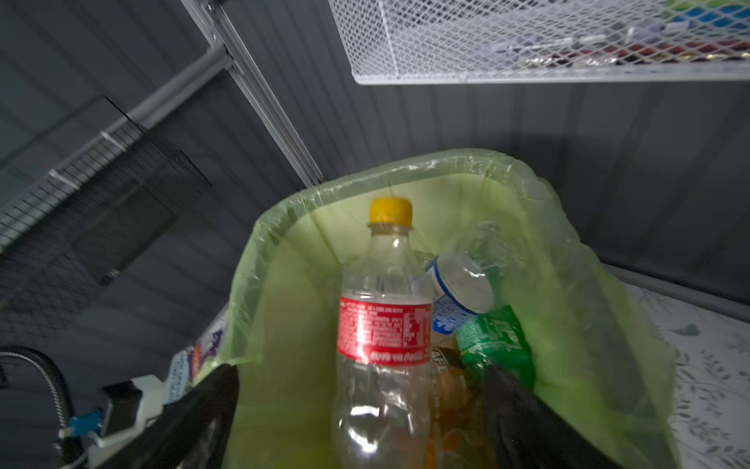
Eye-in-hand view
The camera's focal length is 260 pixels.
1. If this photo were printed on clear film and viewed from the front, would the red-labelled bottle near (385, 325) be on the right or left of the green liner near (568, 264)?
left
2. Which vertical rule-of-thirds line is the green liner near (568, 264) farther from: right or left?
left
